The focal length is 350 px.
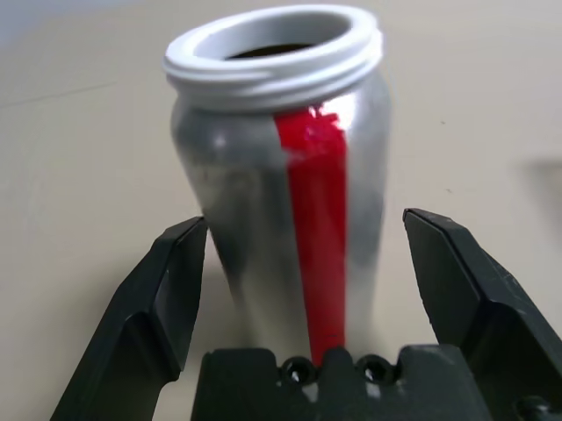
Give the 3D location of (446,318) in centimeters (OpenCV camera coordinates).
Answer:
(4.4, 2.8, 9.3)

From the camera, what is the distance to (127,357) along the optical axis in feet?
0.24

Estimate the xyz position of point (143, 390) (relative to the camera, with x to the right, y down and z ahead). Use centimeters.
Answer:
(-3.2, 4.1, 8.0)

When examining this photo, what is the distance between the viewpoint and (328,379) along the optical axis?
0.194 ft

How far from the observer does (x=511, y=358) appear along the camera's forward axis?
0.240 ft

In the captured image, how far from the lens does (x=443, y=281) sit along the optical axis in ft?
0.31

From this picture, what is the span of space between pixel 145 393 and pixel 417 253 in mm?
87

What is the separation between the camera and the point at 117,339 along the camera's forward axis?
72 millimetres

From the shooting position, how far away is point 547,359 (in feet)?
0.21

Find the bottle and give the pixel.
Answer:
(263, 202)

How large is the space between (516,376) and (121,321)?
8.4 centimetres

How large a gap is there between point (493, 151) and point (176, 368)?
0.711 ft

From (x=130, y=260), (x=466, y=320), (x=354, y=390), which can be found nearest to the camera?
(x=354, y=390)

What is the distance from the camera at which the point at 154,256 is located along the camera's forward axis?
0.09 metres

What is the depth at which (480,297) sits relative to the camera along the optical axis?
77mm

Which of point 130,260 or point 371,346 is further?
point 130,260

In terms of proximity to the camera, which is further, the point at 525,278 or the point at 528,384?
the point at 525,278
